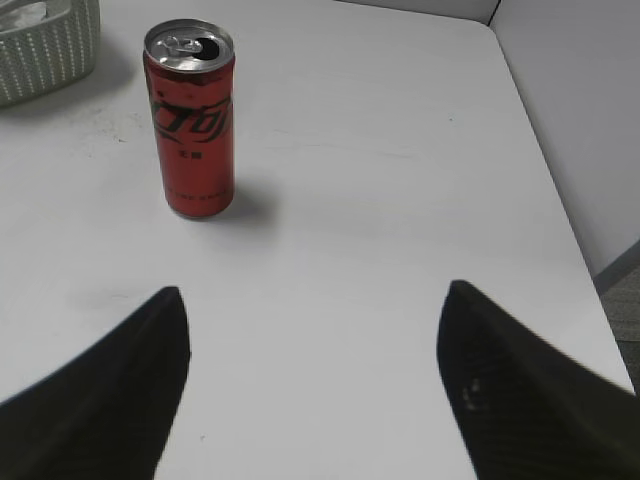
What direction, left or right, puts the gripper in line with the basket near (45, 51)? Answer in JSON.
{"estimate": "left"}
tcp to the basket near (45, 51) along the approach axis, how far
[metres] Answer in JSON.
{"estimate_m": 0.367}
